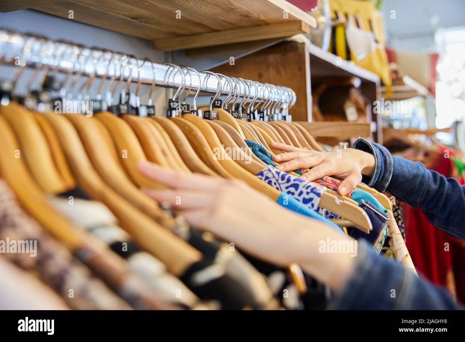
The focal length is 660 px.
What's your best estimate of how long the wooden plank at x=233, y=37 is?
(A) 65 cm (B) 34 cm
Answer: B
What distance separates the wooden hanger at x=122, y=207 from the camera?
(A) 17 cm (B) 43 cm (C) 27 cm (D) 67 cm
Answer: D
